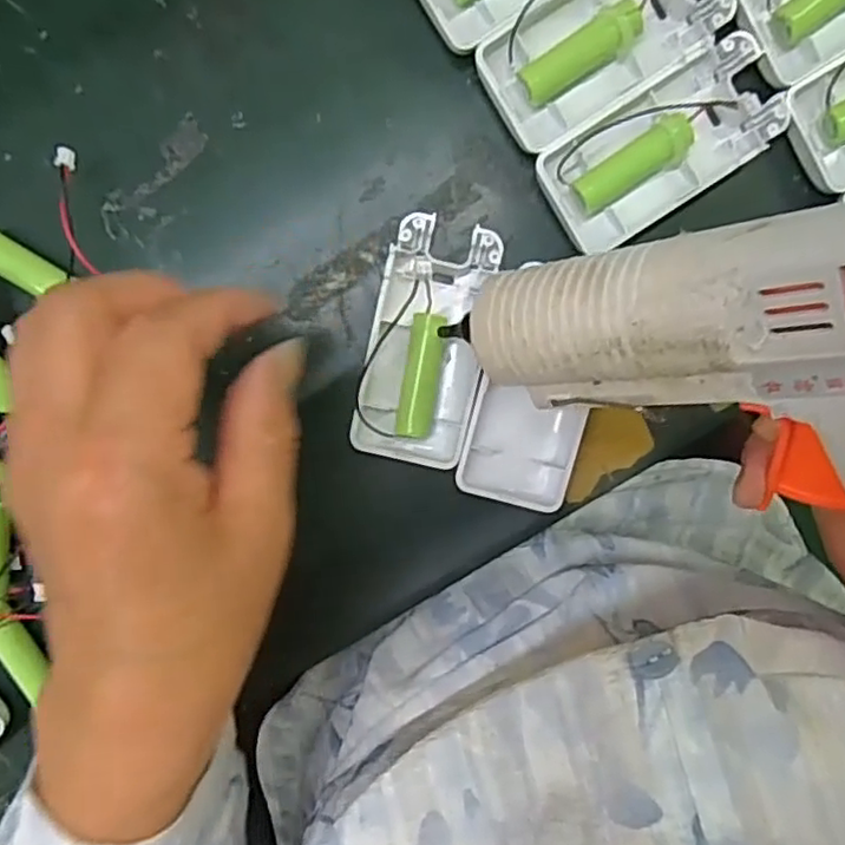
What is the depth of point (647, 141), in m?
0.280
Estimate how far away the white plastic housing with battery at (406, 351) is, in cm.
29.9
